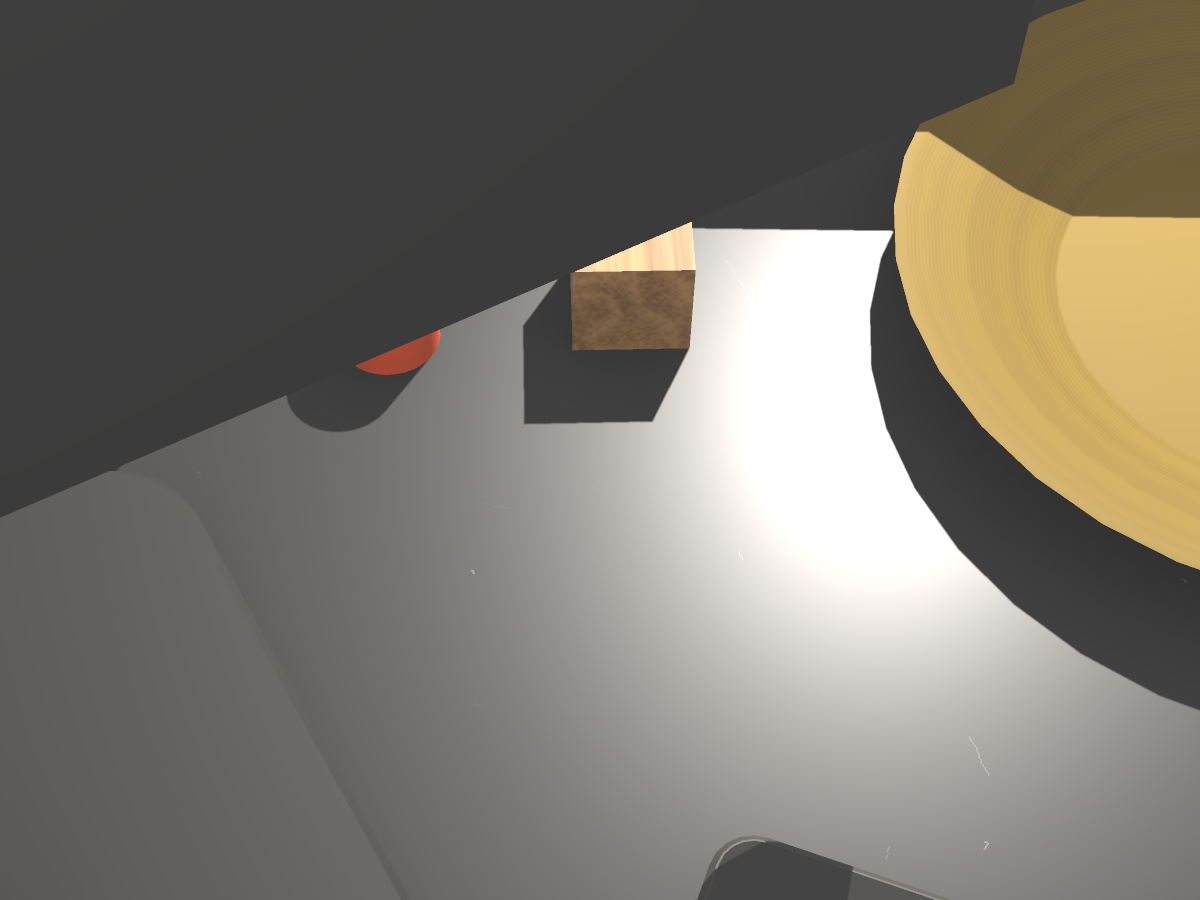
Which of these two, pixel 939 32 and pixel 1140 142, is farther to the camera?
pixel 1140 142

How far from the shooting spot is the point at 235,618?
0.44m

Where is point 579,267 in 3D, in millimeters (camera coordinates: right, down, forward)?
(-4, -34, 357)

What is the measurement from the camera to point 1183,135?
54.2 cm

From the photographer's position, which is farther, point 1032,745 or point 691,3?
point 1032,745

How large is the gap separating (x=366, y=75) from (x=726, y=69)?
74mm

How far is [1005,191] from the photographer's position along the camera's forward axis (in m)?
0.52

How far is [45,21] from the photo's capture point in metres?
0.26

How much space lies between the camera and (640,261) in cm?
47.7

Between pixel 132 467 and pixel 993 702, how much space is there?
217mm

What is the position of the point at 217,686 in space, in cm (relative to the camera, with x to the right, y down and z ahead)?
(-8.6, 5.3, 42.8)

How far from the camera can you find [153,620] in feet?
1.44

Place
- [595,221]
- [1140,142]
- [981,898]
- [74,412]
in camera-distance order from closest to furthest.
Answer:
[74,412]
[595,221]
[981,898]
[1140,142]

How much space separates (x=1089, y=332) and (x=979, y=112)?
0.235ft

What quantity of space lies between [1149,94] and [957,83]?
0.19 meters

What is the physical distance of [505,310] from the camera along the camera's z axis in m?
0.51

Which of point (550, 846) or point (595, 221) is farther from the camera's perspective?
point (550, 846)

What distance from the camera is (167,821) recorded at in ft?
1.34

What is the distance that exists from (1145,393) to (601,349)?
5.51 inches

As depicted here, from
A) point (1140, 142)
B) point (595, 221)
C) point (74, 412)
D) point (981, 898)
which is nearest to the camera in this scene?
point (74, 412)

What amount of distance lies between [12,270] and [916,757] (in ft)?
0.78

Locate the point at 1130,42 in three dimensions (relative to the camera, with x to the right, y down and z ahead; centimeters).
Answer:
(15.2, -11.7, 54.7)

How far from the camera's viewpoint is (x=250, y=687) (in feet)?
1.40
